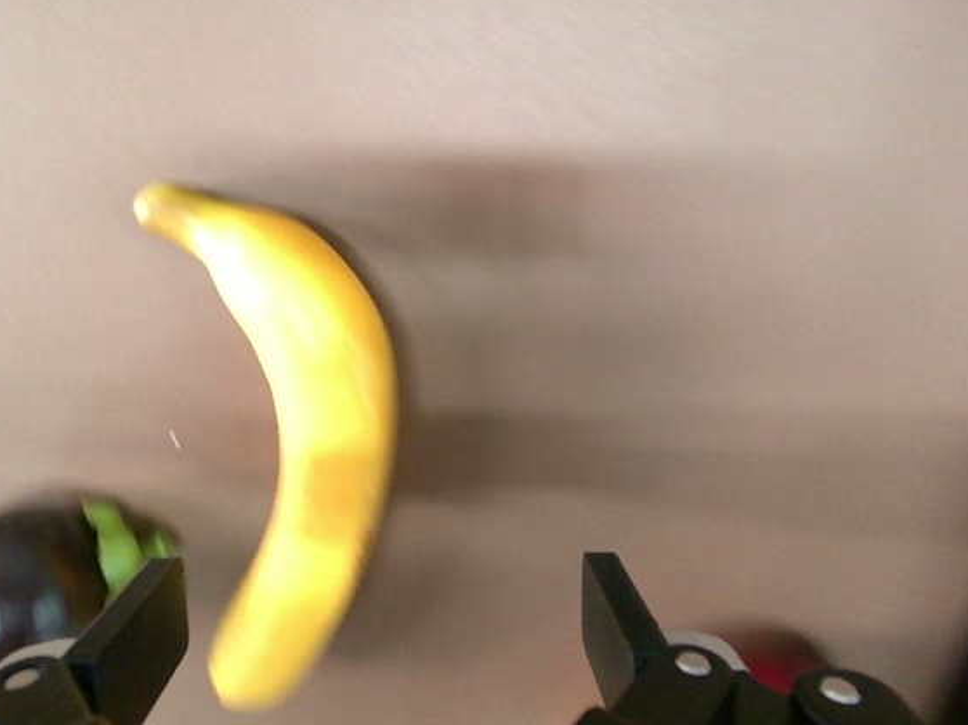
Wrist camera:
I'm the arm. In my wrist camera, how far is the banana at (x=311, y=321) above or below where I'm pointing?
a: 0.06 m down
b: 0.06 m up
b
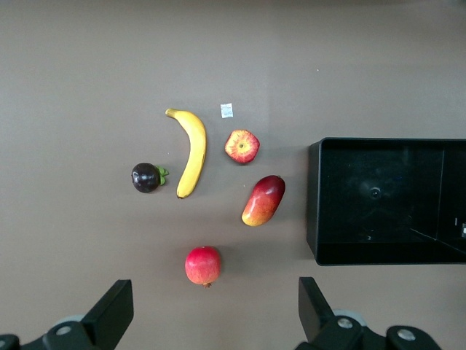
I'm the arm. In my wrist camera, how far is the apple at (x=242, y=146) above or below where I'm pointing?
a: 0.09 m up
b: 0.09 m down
a
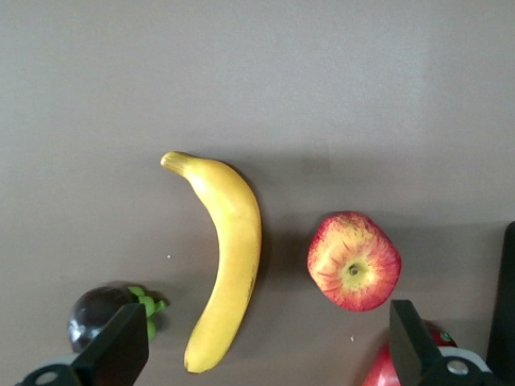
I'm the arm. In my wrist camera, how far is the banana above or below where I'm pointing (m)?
0.01 m up
